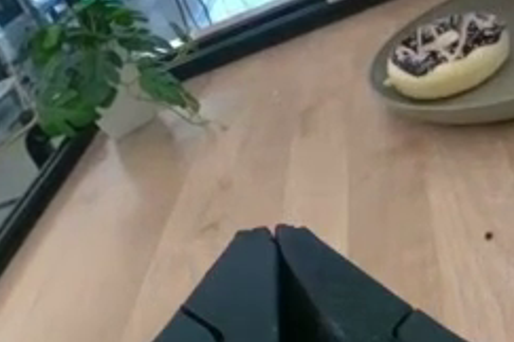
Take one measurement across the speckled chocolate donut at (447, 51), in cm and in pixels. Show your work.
True span ≈ 8.1 cm
Opposite edges: (385, 74), (509, 38)
Span in pixels = √((509 − 385)² + (74 − 38)²) = 129 px
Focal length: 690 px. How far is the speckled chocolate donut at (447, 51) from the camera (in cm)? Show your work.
Distance from the camera = focal length × true span ÷ span in pixels = 690 × 8.1 ÷ 129 = 43.3 cm
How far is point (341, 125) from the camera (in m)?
0.49
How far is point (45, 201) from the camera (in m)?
0.63
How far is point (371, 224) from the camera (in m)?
0.38
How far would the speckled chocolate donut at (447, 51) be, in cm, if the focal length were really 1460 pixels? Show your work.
Distance from the camera = focal length × true span ÷ span in pixels = 1460 × 8.1 ÷ 129 = 91.7 cm
